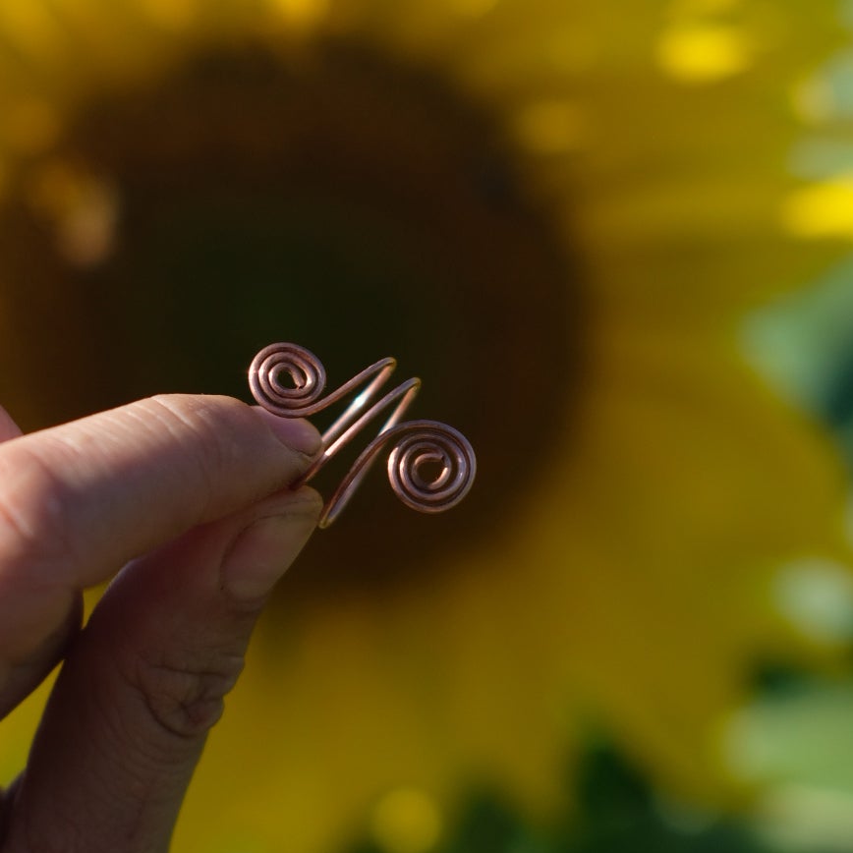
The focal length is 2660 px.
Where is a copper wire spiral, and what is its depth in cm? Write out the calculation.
Location: (405, 441)
Endpoints: (255, 360), (468, 488)
Apparent size = sqrt((468 - 255)**2 + (488 - 360)**2) = 249 px
Actual size ~ 3.2 cm
Distance = focal length * actual size / apparent size = 2660 * 3.2 / 249 = 34.2 cm
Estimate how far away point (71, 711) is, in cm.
31.6
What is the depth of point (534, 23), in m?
0.52
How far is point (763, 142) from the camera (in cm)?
51.0
